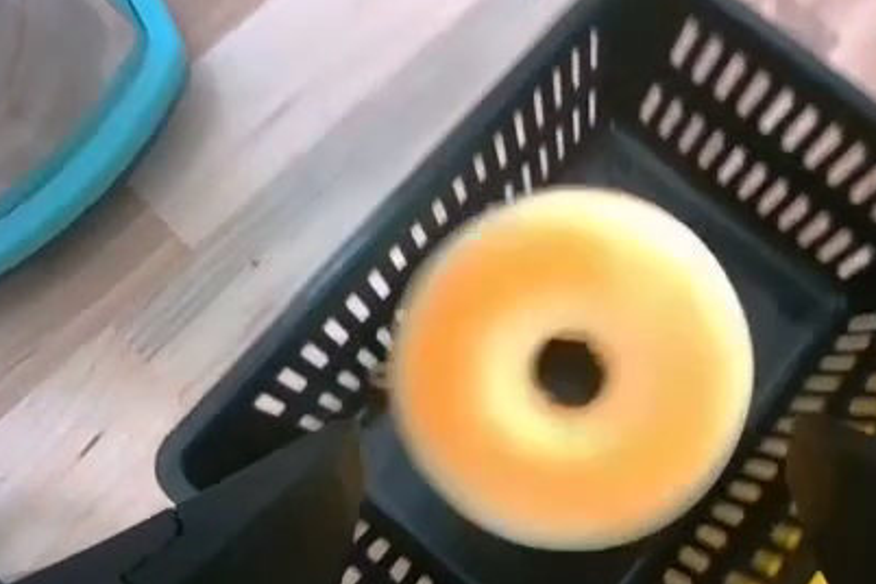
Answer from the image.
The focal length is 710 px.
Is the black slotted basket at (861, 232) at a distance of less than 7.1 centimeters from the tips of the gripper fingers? no
